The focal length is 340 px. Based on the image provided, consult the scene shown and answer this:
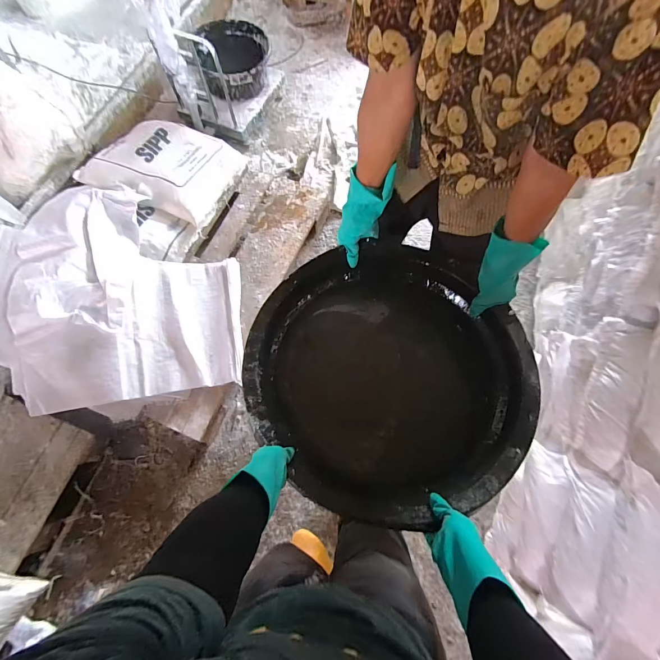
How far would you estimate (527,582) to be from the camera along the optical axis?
983mm

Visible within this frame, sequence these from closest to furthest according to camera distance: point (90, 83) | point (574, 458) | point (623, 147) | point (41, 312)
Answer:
1. point (623, 147)
2. point (574, 458)
3. point (41, 312)
4. point (90, 83)

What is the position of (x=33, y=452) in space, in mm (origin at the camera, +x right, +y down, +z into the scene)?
(-1088, 448, 1251)

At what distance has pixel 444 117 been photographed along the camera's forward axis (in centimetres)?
58.4

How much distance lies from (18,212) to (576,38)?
189.6 cm

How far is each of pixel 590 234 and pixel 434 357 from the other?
0.83 meters

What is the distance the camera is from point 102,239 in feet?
4.32

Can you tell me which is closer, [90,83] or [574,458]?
[574,458]

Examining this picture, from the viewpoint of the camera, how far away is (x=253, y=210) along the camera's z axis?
62.58 inches

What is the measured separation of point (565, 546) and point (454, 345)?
589 mm

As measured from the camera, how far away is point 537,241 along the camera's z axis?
0.69 metres

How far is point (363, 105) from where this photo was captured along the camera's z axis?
0.64 meters

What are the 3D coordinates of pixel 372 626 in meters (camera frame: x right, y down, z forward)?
(0.046, 0.321, 0.369)

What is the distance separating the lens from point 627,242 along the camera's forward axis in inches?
40.24

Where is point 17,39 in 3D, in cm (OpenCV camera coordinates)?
(-154.6, -143.7, 168.4)

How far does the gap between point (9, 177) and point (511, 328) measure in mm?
1848

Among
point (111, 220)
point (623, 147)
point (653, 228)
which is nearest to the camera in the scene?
point (623, 147)

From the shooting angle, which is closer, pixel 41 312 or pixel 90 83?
pixel 41 312

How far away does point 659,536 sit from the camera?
0.70 m

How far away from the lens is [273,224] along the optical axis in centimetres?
155.2

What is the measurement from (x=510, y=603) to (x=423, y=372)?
0.55m

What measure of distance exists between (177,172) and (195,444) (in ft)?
3.80

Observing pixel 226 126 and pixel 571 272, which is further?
pixel 226 126
